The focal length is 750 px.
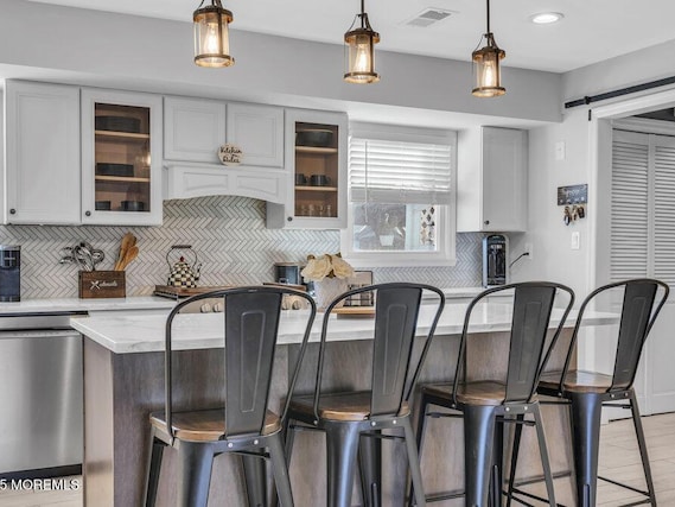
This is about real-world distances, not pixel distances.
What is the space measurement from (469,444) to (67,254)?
298cm

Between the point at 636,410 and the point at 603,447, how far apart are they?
1.72 meters

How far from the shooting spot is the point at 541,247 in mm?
5613

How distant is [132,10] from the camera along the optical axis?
403cm

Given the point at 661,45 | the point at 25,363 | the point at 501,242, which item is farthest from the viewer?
the point at 501,242

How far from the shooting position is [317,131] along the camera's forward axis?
4954mm

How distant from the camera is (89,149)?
168 inches

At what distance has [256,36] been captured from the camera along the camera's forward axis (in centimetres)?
443

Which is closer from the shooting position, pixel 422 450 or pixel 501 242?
pixel 422 450

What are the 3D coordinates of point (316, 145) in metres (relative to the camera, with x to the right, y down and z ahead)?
(-0.14, -0.72, 4.95)

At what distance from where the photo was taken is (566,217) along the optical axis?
5.35 meters

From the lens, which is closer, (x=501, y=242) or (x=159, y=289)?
(x=159, y=289)

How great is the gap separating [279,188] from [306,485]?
245 centimetres

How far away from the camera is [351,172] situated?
5.47m

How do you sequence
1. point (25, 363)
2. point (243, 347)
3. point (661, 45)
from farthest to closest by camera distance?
point (661, 45)
point (25, 363)
point (243, 347)

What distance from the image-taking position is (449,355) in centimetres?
301

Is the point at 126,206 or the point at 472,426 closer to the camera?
the point at 472,426

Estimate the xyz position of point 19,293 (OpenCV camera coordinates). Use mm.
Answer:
(-1800, 228, 4241)

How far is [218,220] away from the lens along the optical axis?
16.5ft

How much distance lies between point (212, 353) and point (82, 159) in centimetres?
221

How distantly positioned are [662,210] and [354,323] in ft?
12.1

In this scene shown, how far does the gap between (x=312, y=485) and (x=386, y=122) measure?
10.9 feet

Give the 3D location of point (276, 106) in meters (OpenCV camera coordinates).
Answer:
(-0.39, -0.95, 4.80)
